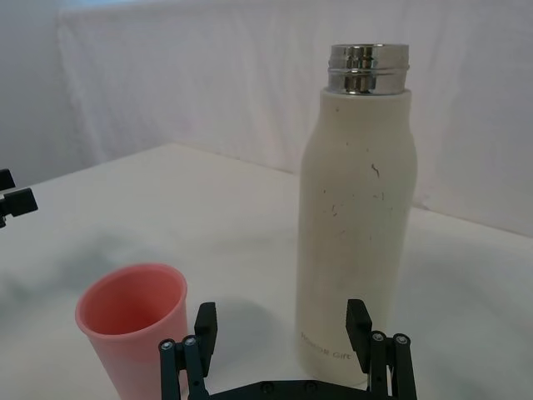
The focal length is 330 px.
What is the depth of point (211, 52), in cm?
60.2
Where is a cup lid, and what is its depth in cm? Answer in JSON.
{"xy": [137, 320], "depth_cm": 24.9}
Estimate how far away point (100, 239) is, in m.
0.439
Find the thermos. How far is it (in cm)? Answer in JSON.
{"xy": [356, 232], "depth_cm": 17.1}
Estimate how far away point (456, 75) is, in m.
0.379
